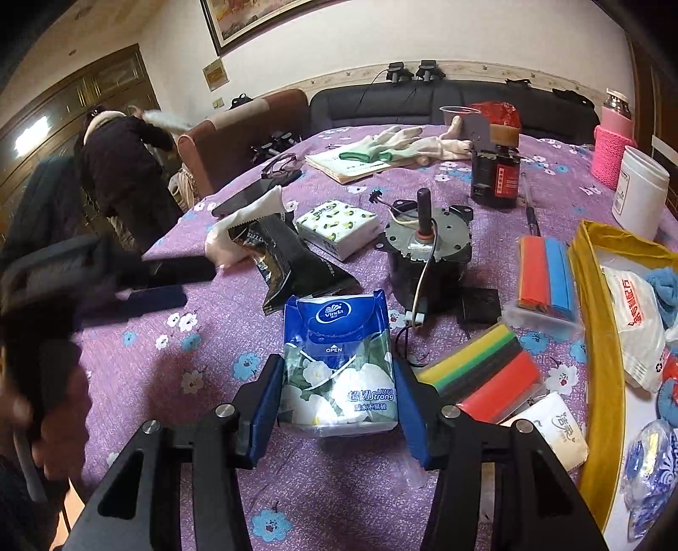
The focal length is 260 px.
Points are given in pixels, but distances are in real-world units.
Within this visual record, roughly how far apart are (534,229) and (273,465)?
0.295 m

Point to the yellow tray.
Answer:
[593, 339]

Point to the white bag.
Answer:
[636, 321]

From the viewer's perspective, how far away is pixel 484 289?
0.513 feet

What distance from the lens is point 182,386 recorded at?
0.577 feet

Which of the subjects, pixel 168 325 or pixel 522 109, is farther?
pixel 522 109

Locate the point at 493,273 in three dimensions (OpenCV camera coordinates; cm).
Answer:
(12.8, -1.6, 18.3)

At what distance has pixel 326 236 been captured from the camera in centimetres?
22.7

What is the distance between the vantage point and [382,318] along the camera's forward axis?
0.126 m

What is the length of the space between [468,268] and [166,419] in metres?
0.272

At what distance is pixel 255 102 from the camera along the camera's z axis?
123.7 centimetres

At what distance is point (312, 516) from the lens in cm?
10.0

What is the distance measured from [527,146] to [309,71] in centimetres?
173.1

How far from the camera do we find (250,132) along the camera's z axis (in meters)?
1.261

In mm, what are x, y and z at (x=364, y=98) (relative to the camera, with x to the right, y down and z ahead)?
(172, -1112, 1185)

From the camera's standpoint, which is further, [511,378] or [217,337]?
[217,337]

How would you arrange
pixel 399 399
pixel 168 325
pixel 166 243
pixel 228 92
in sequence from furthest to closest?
pixel 228 92 > pixel 166 243 > pixel 168 325 > pixel 399 399

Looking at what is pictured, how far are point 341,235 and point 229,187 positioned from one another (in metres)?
0.359

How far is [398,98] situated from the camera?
3.574 ft

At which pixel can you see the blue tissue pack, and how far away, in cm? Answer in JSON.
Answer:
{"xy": [339, 360], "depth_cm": 11.2}
